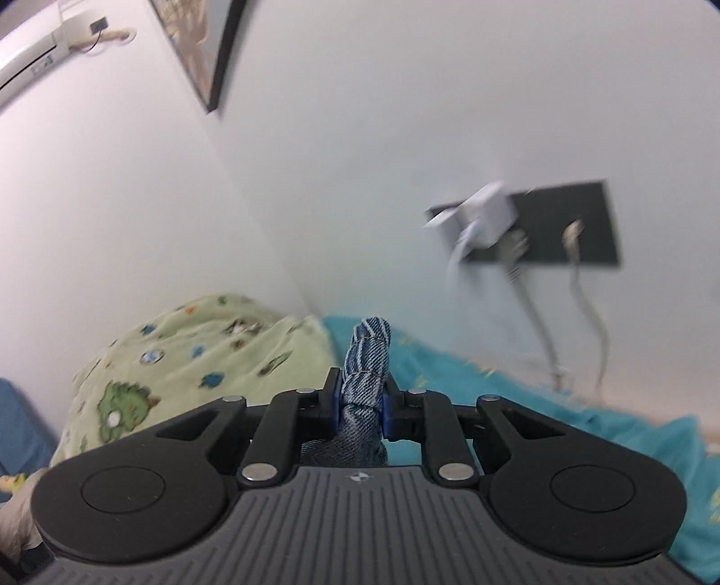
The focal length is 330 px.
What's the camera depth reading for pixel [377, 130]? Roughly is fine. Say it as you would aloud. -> Four hundred five millimetres.
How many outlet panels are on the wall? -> One
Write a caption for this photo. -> A black gripper pinches a piece of blue denim in front of colorful bedding and a pale wall.
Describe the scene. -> A black gripper holds up a piece of blue denim fabric in what looks like a bedroom with pale walls. Behind it are a pale green patterned fabric with cartoon figures and a teal fabric. A dark outlet panel with plugs and cables is on the wall, and part of a framed picture shows at the top.
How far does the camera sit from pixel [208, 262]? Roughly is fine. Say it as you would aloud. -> One thousand one hundred thirty-five millimetres.
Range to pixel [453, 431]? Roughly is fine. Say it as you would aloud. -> Seventy-two millimetres.
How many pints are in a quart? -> Two pints
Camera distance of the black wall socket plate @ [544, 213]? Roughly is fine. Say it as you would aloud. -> Two hundred eighty-eight millimetres.
